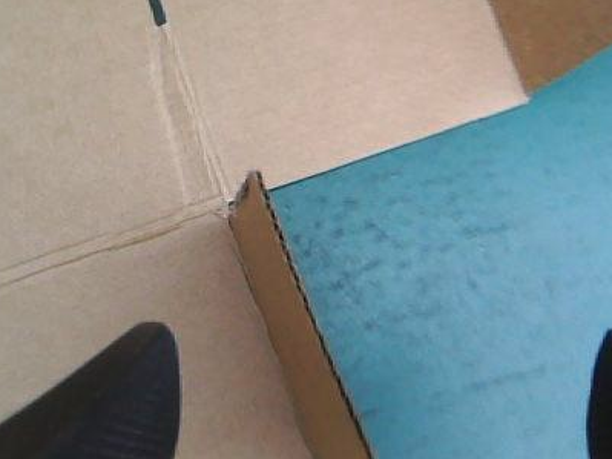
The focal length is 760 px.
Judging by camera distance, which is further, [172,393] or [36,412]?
[172,393]

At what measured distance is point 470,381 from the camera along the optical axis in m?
0.239

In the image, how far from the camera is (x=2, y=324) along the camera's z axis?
23.2 cm

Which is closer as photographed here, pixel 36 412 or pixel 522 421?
pixel 36 412

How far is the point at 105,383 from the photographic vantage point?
101 millimetres

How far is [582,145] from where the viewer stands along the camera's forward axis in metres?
0.247

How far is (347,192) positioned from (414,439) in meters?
0.079

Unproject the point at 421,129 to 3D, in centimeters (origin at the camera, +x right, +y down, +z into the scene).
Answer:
(3.8, -3.3, 24.5)

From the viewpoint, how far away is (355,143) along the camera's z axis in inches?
9.57

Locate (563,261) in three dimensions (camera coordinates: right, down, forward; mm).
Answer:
(84, 11, 244)

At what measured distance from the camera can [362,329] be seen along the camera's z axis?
239mm

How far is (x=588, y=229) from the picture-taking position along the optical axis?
24.5 cm

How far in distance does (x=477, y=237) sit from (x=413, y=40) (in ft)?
0.226

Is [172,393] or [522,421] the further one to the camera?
[522,421]

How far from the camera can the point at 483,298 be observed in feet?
0.792

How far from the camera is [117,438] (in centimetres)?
10.1

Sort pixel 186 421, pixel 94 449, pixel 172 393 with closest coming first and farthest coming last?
pixel 94 449, pixel 172 393, pixel 186 421

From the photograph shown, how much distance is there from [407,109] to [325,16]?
1.61 inches

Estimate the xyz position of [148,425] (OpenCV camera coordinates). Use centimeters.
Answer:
(-2.2, 2.7, 11.1)

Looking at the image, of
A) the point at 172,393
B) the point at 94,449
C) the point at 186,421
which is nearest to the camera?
the point at 94,449

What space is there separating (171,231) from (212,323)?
0.031m

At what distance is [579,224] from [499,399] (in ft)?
0.206

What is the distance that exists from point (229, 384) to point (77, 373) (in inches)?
5.23
